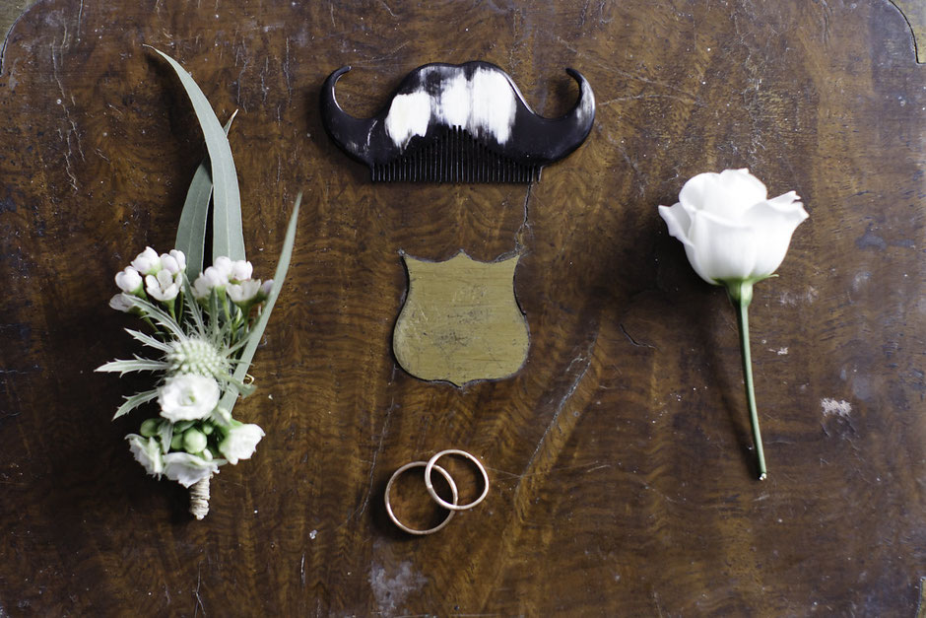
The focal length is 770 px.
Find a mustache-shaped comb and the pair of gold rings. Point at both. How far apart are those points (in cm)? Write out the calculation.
Mustache-shaped comb: at (457, 128), depth ~ 22.8 cm
Pair of gold rings: at (433, 493), depth ~ 22.1 cm
Gap in the image plane ~ 10.7 cm
Depth gap = 22.8 - 22.1 = 0.7 cm
Total distance = sqrt(gap in the image plane**2 + depth gap**2) = sqrt(10.7**2 + 0.7**2) = 10.7 cm
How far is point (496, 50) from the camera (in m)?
0.231
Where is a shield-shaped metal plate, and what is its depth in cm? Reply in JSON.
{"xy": [461, 320], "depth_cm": 22.8}
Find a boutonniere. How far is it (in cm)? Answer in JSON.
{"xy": [199, 325], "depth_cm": 20.8}
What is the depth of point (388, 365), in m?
0.229
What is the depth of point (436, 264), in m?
0.230
